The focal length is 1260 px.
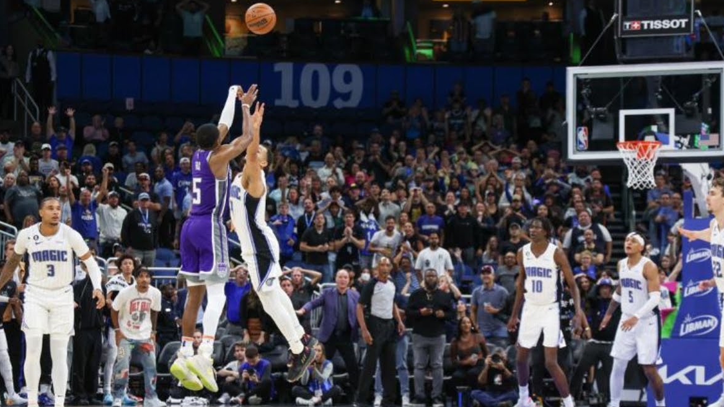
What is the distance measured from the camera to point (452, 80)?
1222 inches

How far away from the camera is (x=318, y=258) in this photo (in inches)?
837

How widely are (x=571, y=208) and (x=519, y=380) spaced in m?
7.79

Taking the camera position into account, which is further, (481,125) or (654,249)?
(481,125)

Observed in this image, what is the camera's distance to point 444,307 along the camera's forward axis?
1895cm

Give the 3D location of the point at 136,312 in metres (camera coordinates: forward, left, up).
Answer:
(17.97, 3.22, -1.55)

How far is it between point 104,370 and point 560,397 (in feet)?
22.8

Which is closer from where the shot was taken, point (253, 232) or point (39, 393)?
point (253, 232)

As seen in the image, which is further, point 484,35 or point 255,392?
point 484,35

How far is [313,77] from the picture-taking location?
3059 centimetres

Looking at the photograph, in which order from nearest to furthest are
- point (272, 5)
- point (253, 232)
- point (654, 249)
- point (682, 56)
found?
point (253, 232) < point (682, 56) < point (654, 249) < point (272, 5)

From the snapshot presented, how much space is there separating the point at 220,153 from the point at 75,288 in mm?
7834

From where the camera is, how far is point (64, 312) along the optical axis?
1248cm

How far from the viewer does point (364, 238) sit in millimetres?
21686

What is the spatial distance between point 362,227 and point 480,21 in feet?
38.2

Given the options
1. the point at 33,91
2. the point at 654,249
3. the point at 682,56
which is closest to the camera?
the point at 682,56

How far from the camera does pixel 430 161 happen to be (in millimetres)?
24750

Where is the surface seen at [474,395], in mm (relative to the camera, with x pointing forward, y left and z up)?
(18987, -1695, -2895)

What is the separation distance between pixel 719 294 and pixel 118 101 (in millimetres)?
16178

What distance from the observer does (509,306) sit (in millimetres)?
19786

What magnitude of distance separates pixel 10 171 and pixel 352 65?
1125 cm

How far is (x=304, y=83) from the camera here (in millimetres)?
30575

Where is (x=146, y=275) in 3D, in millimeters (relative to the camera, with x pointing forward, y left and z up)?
(17801, 3039, -1023)
